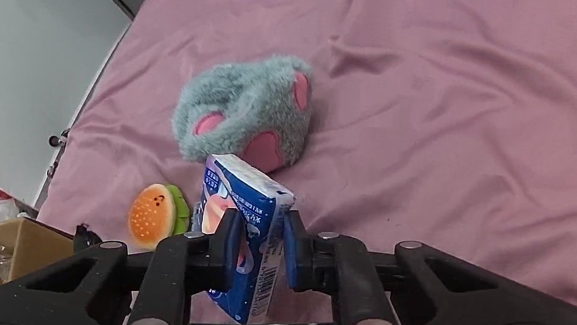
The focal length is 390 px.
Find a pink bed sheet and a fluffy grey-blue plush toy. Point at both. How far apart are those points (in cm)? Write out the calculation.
Pink bed sheet: at (487, 85), depth ≈ 20.3 cm
Fluffy grey-blue plush toy: at (248, 110), depth ≈ 22.8 cm
Difference in the image plane ≈ 14.5 cm
Depth difference = 22.8 - 20.3 = 2.5 cm
Total distance = √(difference in the image plane² + depth difference²) = √(14.5² + 2.5²) = 14.7 cm
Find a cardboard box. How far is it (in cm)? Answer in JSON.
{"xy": [37, 245], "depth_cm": 24.4}
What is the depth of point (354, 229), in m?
0.203
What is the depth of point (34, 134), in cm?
122.1
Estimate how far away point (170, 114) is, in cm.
36.4
